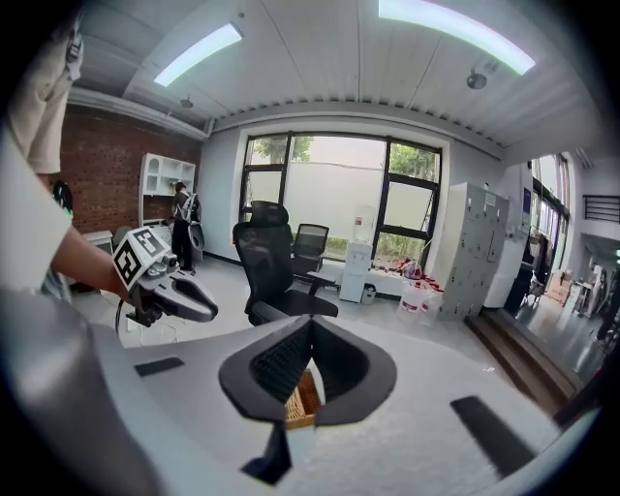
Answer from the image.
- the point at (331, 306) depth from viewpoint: 1.06 m
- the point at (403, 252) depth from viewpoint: 2.27 m
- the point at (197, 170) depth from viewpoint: 2.61 m
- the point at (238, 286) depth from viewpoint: 2.03 m
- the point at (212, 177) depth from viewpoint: 2.57 m
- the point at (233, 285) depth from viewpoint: 2.02 m
